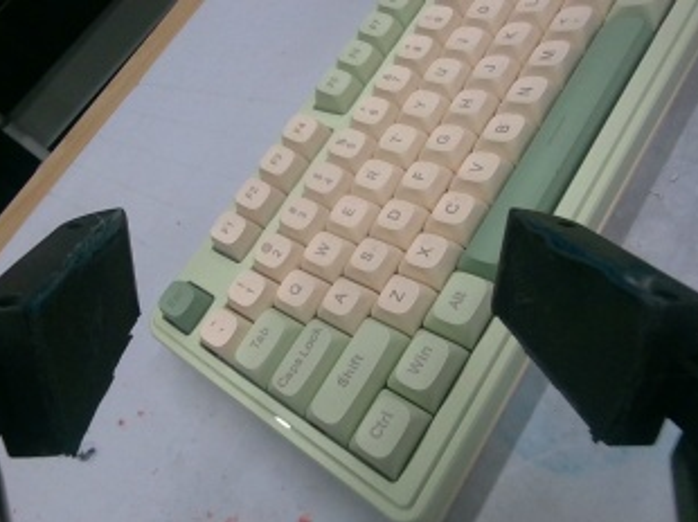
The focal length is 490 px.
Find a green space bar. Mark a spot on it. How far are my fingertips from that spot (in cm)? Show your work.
Where the fingertips would meet: pixel (312, 249), depth ~ 10.8 cm
Green space bar: pixel (579, 109), depth ~ 17.1 cm
Forward = object depth - fingertip depth = 17.1 - 10.8 = 6.3 cm
Right of the fingertips ~ 9.7 cm
Down from the fingertips ~ -5.2 cm
Total distance = sqrt(forward**2 + right**2 + down**2) = sqrt(6.3**2 + 9.7**2 + (-5.2)**2) = 12.7 cm
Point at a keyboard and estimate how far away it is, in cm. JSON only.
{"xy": [480, 111], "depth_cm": 19.0}
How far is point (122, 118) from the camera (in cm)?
40.2
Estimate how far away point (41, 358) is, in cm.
7.1
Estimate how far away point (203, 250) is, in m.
0.226
